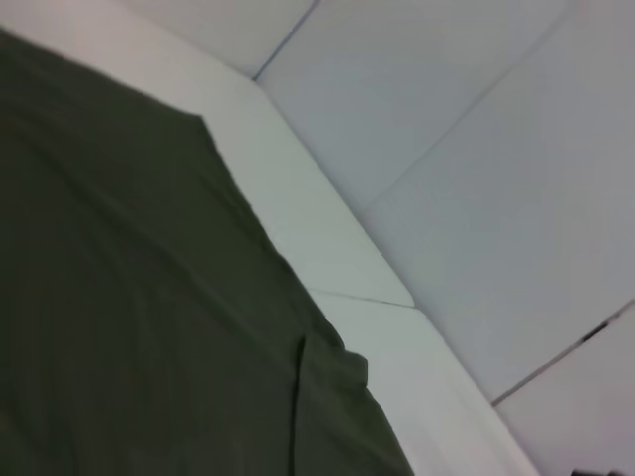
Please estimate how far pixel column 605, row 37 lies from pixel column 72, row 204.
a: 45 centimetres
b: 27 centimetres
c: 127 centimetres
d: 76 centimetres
d: 76 centimetres
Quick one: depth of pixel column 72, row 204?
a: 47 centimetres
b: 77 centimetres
a: 47 centimetres
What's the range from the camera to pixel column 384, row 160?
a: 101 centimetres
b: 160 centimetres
a: 101 centimetres
